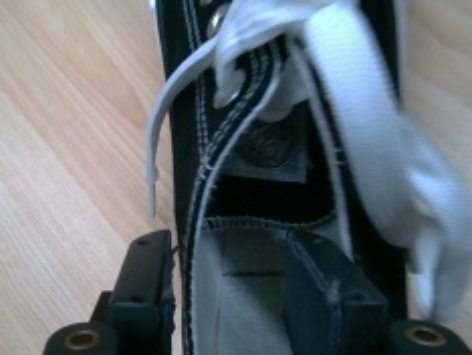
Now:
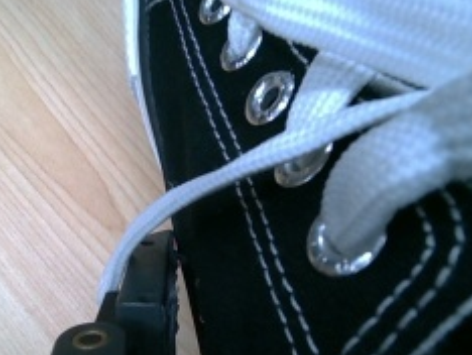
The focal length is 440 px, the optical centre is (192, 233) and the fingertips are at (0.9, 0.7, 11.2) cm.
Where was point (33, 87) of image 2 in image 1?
[85, 25]
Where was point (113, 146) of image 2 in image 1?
[140, 64]
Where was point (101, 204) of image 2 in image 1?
[132, 108]
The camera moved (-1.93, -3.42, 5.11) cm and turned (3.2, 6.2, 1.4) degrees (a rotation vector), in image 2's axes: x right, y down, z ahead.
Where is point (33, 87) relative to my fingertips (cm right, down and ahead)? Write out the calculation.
Same point in image 1: (85, 25)
Lens distortion: small
With the camera's turn undone = (85, 25) rotated by (-3.2, -6.2, -1.4) degrees = (31, 51)
Shift in y = 51 - 87 = -36 px
Pixels from centre = 51 - 233 = -182 px
Depth = (focal length · move down - pixels from centre · move ahead) / shift = (440 · (-3.42) - (-182) · 5.11) / (-36) = (-1504.8 - (-930.02)) / (-36) = -574.78 / (-36) = 16.0 cm
Right of the camera = (x - centre x) · depth / focal length = (33 - 192) · 16.0 / 440 = -5.8 cm
Down from the camera = (y - centre y) · depth / focal length = (87 - 233) · 16.0 / 440 = -5.3 cm
From the fingertips = (right, down, depth) - fingertips = (-5.8, -5.3, 16.0) - (0.9, 0.7, 11.2) = (-6.7, -6.0, 4.8) cm
Would the fingertips close on that exact spot? no
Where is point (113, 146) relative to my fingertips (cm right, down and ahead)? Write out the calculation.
Same point in image 1: (140, 64)
Lens distortion: small
With the camera's turn undone = (140, 64) rotated by (-3.2, -6.2, -1.4) degrees = (89, 91)
Shift in y = 91 - 146 = -55 px
Pixels from centre = 91 - 233 = -142 px
Depth = (focal length · move down - pixels from centre · move ahead) / shift = (440 · (-3.42) - (-142) · 5.11) / (-55) = (-1504.8 - (-725.62)) / (-55) = -779.18 / (-55) = 14.2 cm
Right of the camera = (x - centre x) · depth / focal length = (113 - 192) · 14.2 / 440 = -2.5 cm
Down from the camera = (y - centre y) · depth / focal length = (146 - 233) · 14.2 / 440 = -2.8 cm
From the fingertips = (right, down, depth) - fingertips = (-2.5, -2.8, 14.2) - (0.9, 0.7, 11.2) = (-3.4, -3.5, 3.0) cm
Would the fingertips close on that exact spot? no
